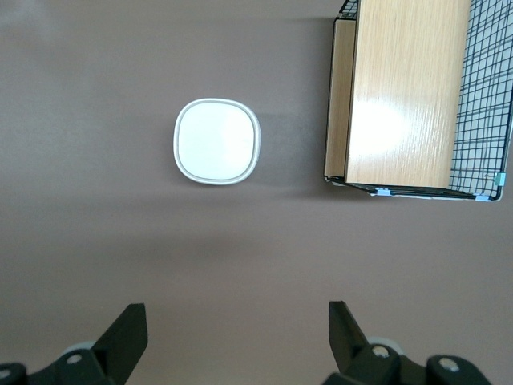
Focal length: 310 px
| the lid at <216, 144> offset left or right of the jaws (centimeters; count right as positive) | -5.8 |
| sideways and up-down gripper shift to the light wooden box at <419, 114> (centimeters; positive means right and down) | +23.9, -12.9 |
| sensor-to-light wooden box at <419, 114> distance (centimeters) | 44.4 |
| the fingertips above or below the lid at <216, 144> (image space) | below |
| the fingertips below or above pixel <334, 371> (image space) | above |
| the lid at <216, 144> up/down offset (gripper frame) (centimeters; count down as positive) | -8.6 |
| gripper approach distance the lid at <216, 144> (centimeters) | 32.8 |
